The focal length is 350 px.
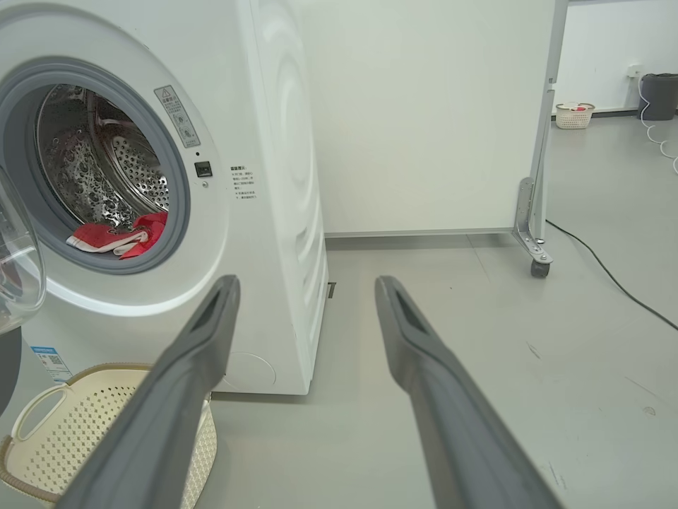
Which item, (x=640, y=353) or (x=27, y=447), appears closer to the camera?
(x=27, y=447)

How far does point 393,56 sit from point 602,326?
82.3 cm

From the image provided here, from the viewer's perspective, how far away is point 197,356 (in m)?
0.081

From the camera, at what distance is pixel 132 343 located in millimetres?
618

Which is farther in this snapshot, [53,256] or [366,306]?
[366,306]

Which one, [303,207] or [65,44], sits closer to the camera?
[65,44]

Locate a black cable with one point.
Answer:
[640,303]

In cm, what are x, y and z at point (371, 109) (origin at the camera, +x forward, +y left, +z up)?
(101.3, -8.6, 39.6)

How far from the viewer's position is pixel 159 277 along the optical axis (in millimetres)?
566

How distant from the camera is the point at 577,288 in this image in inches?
39.51

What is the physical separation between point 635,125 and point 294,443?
10.337 feet

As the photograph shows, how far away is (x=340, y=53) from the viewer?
948 millimetres

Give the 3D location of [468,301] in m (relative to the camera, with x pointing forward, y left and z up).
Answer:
(0.977, -0.342, -0.127)

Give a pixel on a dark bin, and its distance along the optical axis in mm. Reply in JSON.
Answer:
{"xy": [665, 95], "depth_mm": 2501}

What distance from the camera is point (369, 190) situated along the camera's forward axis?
44.39 inches

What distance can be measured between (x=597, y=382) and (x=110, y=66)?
972mm

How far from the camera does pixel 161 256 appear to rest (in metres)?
0.543

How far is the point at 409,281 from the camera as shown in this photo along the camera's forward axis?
108.0 centimetres

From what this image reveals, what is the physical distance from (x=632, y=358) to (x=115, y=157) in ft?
3.703
